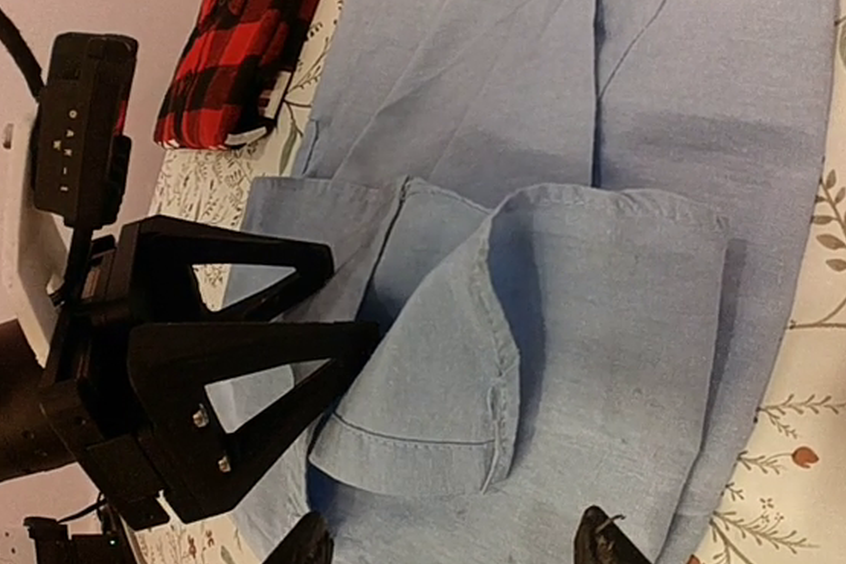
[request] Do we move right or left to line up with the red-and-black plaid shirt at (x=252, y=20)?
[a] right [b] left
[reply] b
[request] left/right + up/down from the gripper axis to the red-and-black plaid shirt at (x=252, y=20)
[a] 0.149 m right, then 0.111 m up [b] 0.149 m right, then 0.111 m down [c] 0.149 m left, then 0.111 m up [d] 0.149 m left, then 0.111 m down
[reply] c
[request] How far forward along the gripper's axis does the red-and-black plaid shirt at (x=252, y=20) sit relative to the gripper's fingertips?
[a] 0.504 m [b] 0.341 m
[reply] b
